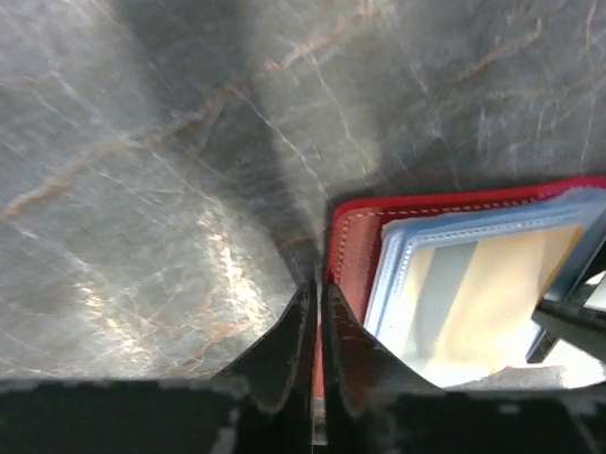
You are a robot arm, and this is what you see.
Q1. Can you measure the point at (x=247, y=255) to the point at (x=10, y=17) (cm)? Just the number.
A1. 7.6

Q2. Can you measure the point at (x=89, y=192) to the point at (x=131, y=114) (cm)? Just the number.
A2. 2.3

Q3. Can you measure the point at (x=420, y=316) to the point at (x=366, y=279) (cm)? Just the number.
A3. 2.6

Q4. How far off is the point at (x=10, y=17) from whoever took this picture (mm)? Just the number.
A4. 86

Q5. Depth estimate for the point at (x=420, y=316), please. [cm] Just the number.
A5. 15.6

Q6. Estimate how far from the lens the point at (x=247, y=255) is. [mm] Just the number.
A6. 137

